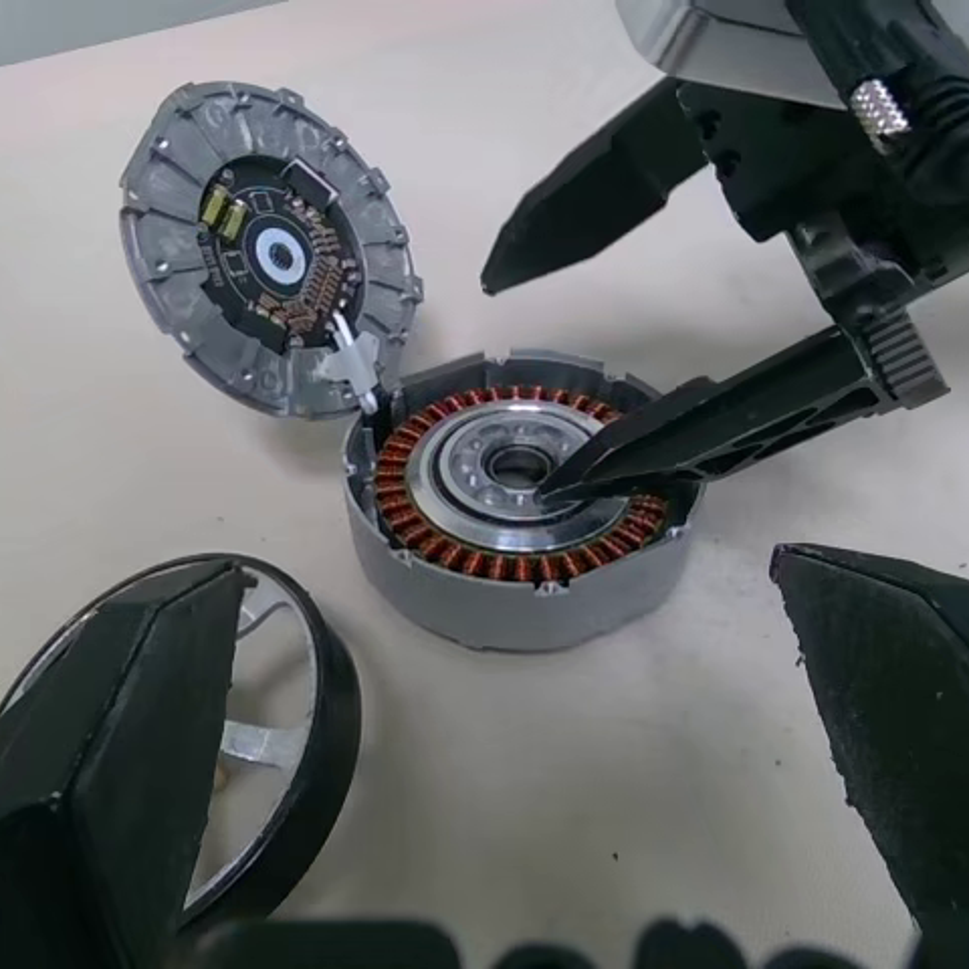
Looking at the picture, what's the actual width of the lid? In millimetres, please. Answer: 87
